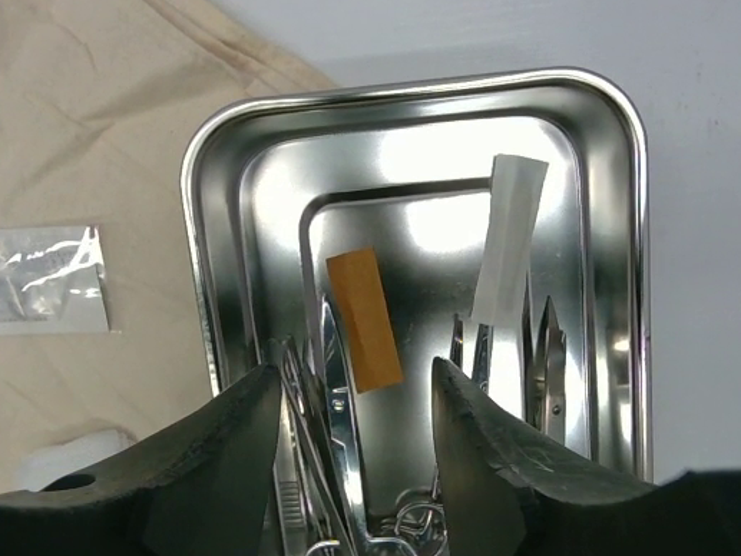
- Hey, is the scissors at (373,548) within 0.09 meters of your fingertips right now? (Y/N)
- N
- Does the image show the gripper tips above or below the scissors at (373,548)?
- The gripper tips appear above the scissors at (373,548) in the image.
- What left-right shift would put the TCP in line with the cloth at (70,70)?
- Estimate: 0.119 meters to the left.
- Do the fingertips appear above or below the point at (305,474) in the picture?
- The fingertips appear above the point at (305,474) in the picture.
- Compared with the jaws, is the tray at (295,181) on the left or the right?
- Left.
